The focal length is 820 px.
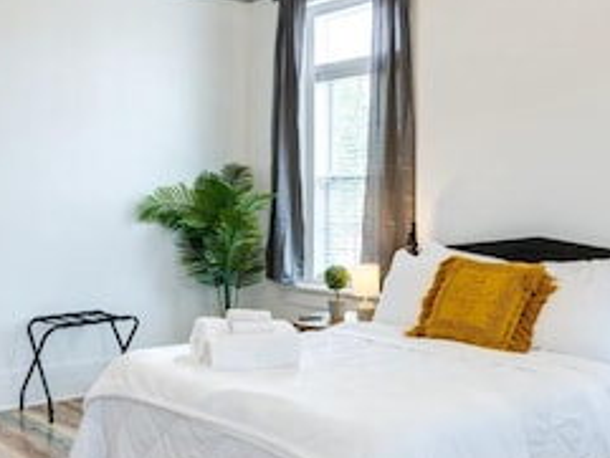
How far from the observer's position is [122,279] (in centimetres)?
549

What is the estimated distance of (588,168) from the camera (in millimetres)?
3819

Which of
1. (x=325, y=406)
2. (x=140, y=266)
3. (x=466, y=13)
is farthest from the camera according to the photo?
(x=140, y=266)

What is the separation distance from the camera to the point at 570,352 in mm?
3204

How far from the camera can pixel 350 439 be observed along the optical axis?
216 cm

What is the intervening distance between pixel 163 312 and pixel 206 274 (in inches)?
16.3

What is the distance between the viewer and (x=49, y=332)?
4860mm

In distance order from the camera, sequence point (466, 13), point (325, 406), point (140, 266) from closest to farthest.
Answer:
point (325, 406) < point (466, 13) < point (140, 266)

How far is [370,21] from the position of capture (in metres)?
5.29

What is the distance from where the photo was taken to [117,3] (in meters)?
5.35

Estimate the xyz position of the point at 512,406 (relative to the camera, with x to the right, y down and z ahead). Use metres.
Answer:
(0.60, 0.52, 2.54)

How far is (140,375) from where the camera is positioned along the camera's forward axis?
2870mm

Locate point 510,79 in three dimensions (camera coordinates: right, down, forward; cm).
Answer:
(98, -73, 410)

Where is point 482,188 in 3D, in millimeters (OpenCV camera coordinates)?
(867, -209, 4224)

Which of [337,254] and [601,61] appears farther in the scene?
[337,254]

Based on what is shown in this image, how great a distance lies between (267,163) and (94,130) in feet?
4.35

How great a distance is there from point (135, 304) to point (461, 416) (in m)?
3.56

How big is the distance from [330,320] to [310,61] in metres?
1.87

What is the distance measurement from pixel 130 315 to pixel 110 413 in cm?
260

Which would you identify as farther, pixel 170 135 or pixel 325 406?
pixel 170 135

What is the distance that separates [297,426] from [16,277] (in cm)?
323

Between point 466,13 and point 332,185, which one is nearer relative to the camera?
point 466,13

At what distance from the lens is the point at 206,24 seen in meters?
5.85
